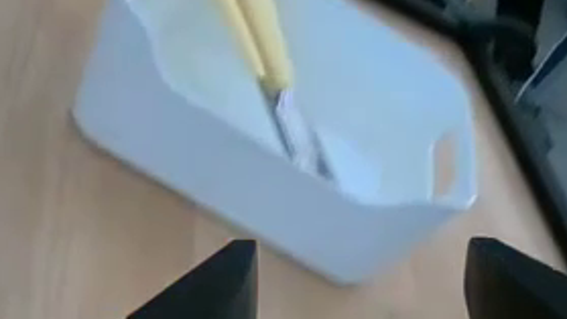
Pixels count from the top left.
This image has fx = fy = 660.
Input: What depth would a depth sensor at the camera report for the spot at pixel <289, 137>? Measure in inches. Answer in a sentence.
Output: Along the camera's viewing axis, the spot at pixel <289, 137> is 14 inches out.
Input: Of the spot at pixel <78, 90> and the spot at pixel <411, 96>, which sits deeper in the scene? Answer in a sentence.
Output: Between the spot at pixel <78, 90> and the spot at pixel <411, 96>, the greater distance from the camera belongs to the spot at pixel <411, 96>.
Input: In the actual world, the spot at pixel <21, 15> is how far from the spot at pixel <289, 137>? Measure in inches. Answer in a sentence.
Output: The distance separating the spot at pixel <21, 15> and the spot at pixel <289, 137> is roughly 6 inches.
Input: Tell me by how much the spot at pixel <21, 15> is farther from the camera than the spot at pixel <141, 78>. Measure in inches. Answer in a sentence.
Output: Taking the spot at pixel <141, 78> as the reference, the spot at pixel <21, 15> is farther away by 3 inches.
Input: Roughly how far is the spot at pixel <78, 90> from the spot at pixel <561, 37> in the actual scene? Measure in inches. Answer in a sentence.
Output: The vector from the spot at pixel <78, 90> to the spot at pixel <561, 37> has a length of 116 inches.
